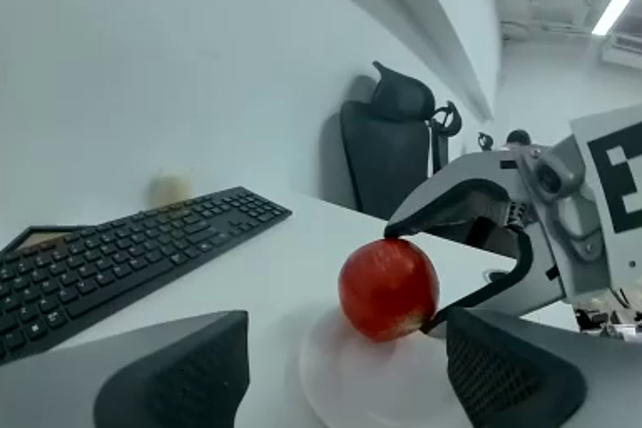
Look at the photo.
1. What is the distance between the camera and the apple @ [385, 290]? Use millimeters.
158
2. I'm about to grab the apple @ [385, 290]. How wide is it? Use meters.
0.07
